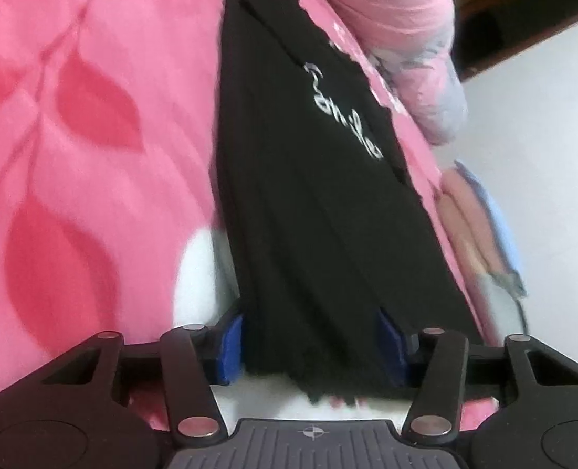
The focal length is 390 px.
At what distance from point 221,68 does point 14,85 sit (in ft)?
0.519

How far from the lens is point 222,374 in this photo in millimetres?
95

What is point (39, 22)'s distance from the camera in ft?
0.415

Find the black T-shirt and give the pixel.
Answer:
(308, 201)

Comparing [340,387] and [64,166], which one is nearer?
[64,166]

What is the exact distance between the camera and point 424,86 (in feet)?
3.378

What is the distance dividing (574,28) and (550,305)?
1674mm

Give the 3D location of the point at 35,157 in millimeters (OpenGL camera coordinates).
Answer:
(-79, 23, -103)

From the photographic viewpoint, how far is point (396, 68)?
0.982 m

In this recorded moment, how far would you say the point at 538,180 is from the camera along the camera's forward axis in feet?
5.146

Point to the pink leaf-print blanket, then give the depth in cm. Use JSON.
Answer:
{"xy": [51, 128], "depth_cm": 11.5}

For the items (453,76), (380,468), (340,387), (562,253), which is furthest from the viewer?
(562,253)

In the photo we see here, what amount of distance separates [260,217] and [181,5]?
0.178m

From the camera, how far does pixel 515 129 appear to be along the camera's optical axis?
1751 millimetres

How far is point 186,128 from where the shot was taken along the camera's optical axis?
0.183 meters

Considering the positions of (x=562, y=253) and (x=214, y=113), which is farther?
(x=562, y=253)

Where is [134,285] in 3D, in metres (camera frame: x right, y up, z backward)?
(-0.048, -0.016, -0.115)

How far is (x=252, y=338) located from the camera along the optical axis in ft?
0.472

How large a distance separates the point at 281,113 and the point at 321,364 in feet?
0.558
